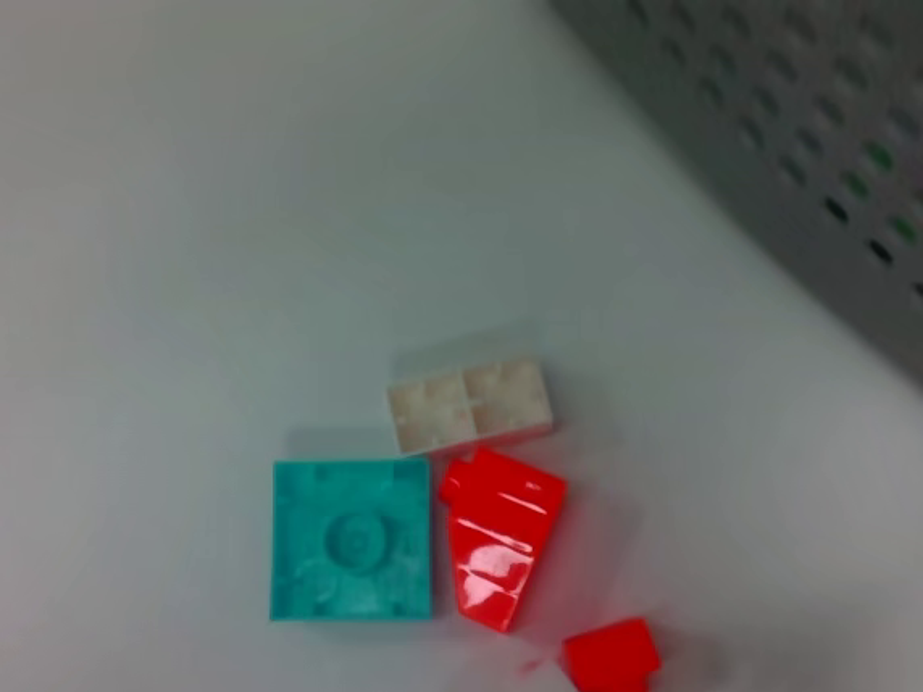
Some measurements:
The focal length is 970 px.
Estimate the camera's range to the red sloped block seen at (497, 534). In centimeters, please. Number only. 18.8
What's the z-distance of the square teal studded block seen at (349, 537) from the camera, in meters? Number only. 0.193
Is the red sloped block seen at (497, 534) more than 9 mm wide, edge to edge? Yes.
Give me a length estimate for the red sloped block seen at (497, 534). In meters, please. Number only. 0.029
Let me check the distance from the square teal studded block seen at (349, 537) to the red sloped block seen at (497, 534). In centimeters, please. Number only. 2.9
